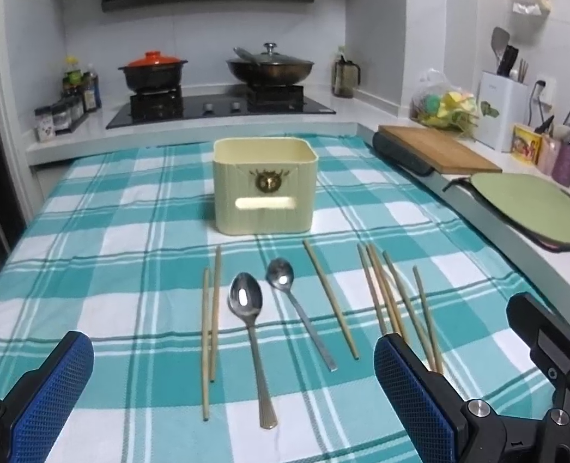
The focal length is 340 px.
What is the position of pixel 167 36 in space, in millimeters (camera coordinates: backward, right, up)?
(-1190, -466, 838)

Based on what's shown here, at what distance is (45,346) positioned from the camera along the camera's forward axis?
30.7cm

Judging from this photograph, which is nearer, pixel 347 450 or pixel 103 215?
pixel 347 450

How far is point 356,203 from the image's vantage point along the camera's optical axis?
65.5 cm

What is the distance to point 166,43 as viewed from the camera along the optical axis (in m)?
1.208

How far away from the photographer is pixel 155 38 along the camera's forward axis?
117.8 cm

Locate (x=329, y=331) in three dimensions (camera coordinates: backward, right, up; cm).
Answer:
(-37.9, 5.4, -11.6)

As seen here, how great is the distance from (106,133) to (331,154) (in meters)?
0.652

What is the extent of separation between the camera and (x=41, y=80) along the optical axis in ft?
2.736

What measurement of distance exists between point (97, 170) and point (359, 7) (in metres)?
1.241

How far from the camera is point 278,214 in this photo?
1.743 feet

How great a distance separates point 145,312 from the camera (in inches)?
14.98

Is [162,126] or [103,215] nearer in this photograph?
[103,215]

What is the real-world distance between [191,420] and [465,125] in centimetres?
111.1

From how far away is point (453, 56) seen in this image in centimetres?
100.6

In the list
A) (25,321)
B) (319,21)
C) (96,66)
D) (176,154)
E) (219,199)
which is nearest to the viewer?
(25,321)

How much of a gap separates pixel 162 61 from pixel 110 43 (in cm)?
40.6

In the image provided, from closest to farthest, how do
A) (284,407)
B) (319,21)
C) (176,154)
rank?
1. (284,407)
2. (176,154)
3. (319,21)

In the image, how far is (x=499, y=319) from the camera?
1.309 ft

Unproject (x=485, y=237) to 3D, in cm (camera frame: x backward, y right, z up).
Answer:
(-57.7, 39.8, -0.9)

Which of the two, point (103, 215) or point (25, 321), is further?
point (103, 215)

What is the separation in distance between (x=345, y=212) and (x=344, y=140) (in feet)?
1.492

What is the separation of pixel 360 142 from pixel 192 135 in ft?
1.648
